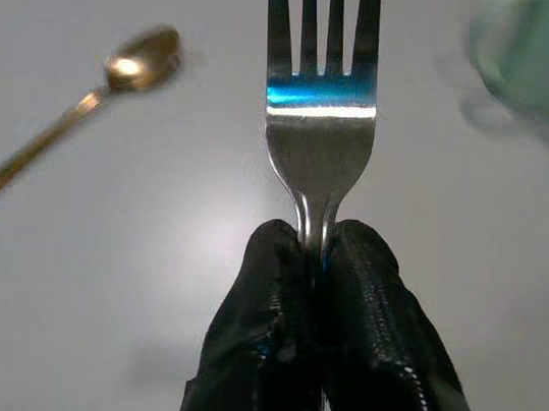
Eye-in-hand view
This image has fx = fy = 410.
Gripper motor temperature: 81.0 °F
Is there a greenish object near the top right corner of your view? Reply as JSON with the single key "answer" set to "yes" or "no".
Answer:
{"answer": "yes"}
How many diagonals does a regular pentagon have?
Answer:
A regular pentagon has five diagonals.
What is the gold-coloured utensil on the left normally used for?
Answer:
Scooping or stirring food
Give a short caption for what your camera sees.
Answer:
Black gripper fingers holding a fork
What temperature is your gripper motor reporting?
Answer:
81.0 °F
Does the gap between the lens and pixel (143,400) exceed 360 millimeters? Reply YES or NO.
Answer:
NO
